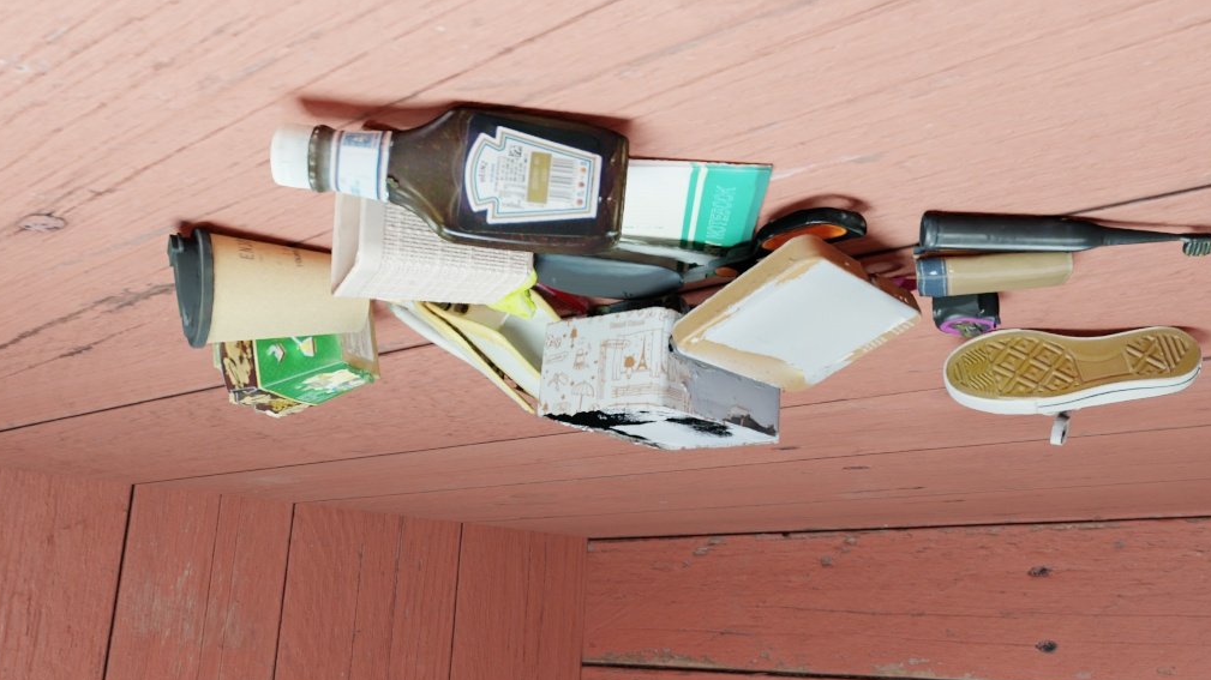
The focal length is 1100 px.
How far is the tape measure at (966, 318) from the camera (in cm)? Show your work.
Opposite edges: (933, 319), (999, 313)
True size across the view: about 5.7 cm
Size in the image = sqrt((999 - 933)^2 + (319 - 313)^2) = 66 px
Distance from the camera = focal length * true size / size in the image = 1100 * 5.7 / 66 = 95.0 cm
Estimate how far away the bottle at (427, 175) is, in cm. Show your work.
Opposite edges: (269, 150), (626, 193)
True size across the view: about 20.6 cm
Size in the image = sqrt((626 - 269)^2 + (193 - 150)^2) = 360 px
Distance from the camera = focal length * true size / size in the image = 1100 * 20.6 / 360 = 62.9 cm
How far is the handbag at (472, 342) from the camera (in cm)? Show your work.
Opposite edges: (387, 304), (538, 412)
True size across the view: about 16.5 cm
Size in the image = sqrt((538 - 387)^2 + (412 - 304)^2) = 186 px
Distance from the camera = focal length * true size / size in the image = 1100 * 16.5 / 186 = 97.6 cm
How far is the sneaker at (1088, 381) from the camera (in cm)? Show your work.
Opposite edges: (942, 381), (1197, 375)
True size across the view: about 24.8 cm
Size in the image = sqrt((1197 - 942)^2 + (381 - 375)^2) = 255 px
Distance from the camera = focal length * true size / size in the image = 1100 * 24.8 / 255 = 107.0 cm
